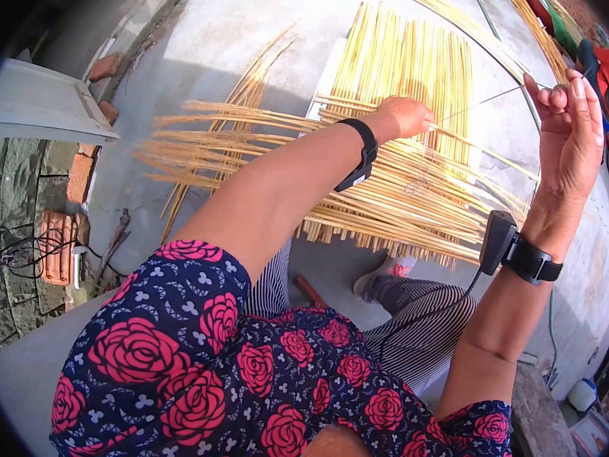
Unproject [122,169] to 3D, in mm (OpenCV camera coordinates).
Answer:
(-711, -234, 687)

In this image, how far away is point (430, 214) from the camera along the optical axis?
45.5 cm

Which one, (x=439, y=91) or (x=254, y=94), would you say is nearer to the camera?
(x=439, y=91)

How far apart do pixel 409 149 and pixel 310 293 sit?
0.51 m

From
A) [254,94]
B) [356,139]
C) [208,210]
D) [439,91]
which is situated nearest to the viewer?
[208,210]

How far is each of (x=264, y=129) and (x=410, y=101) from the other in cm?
50.6

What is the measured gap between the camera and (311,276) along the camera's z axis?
0.76m

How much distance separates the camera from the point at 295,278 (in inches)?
28.72

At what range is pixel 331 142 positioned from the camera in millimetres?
235

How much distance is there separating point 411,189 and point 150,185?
0.83 m

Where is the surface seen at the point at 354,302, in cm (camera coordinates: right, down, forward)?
(17.0, 25.1, 75.9)

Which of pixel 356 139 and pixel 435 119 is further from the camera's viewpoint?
pixel 435 119

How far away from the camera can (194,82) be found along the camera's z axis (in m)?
0.66

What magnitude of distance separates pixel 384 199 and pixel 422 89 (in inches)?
11.53

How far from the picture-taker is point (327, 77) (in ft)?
1.45

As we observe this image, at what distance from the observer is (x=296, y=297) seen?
73.4 cm

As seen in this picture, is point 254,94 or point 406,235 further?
point 254,94

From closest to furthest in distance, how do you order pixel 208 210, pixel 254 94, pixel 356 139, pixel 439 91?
pixel 208 210
pixel 356 139
pixel 439 91
pixel 254 94

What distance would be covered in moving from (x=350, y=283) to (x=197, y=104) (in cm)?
69.4

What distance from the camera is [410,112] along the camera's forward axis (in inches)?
11.59

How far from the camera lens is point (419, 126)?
1.032 feet

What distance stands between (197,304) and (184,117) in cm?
54.8

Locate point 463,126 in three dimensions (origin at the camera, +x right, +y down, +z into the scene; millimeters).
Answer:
(386, -257, 439)
